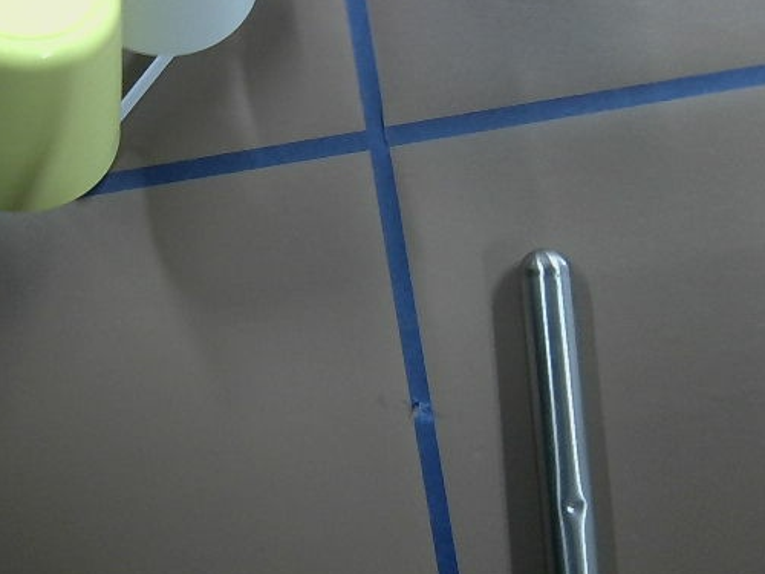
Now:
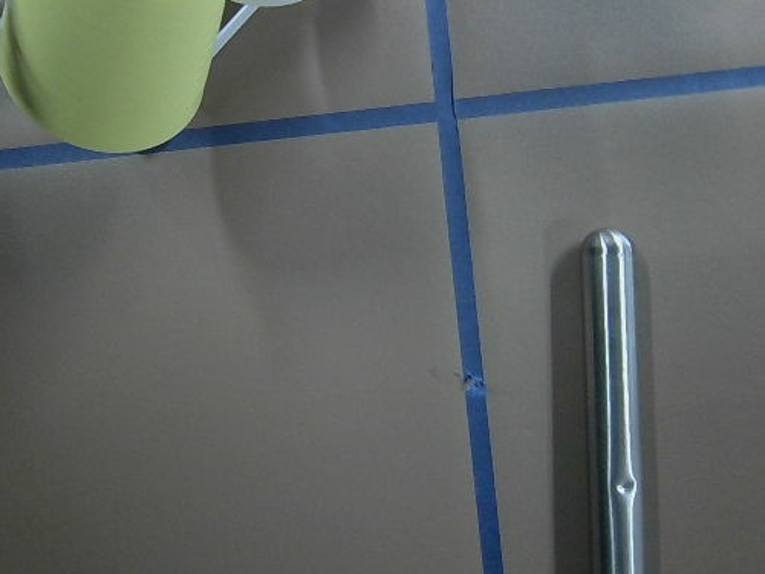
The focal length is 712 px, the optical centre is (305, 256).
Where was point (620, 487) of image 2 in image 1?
[570, 508]
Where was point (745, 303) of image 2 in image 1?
[687, 314]
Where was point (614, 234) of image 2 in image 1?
[550, 255]
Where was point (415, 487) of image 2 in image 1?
[368, 516]
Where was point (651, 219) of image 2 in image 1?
[588, 236]
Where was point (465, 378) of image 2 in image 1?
[413, 405]
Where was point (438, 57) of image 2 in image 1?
[366, 85]
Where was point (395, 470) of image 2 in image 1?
[348, 501]
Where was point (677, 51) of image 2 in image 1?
[605, 66]
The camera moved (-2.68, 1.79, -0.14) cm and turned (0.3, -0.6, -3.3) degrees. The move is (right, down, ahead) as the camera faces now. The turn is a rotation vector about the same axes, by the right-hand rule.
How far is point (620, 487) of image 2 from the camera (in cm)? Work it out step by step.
In image 1: (570, 508)
Lens distortion: small
Without the rotation = (570, 508) rotated by (-0.3, 0.6, 3.3) degrees = (564, 528)
Parallax in x = 564 − 620 = -56 px
Pixels from centre = 564 − 305 = 259 px
Depth = (focal length × move right − pixels from centre × move ahead) ÷ parallax = (712 × (-2.68) − 259 × (-0.14)) ÷ (-56) = (-1908.16 − (-36.26)) ÷ (-56) = -1871.9 ÷ (-56) = 33.4 cm
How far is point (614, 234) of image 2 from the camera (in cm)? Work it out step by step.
In image 1: (550, 255)
Lens distortion: small
Without the rotation = (550, 255) rotated by (-0.3, 0.6, 3.3) degrees = (558, 273)
Parallax in x = 558 − 614 = -56 px
Pixels from centre = 558 − 305 = 253 px
Depth = (focal length × move right − pixels from centre × move ahead) ÷ parallax = (712 × (-2.68) − 253 × (-0.14)) ÷ (-56) = (-1908.16 − (-35.42)) ÷ (-56) = -1872.74 ÷ (-56) = 33.4 cm
